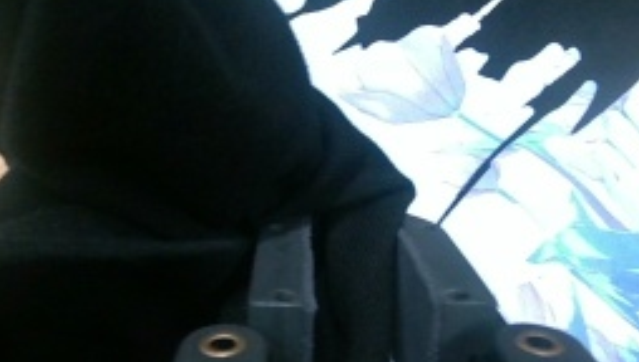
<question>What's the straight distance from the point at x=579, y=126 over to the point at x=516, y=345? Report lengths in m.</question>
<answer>Just about 0.09 m.</answer>
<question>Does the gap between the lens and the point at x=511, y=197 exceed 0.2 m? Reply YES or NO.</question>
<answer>NO</answer>
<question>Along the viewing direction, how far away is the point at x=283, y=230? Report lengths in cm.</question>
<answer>It's roughly 10 cm from the lens.</answer>
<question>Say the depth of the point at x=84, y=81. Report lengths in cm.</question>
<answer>Depth: 9 cm.</answer>
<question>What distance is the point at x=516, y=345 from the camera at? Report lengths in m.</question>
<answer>Close to 0.07 m.</answer>
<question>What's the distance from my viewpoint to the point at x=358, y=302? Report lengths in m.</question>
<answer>About 0.09 m.</answer>
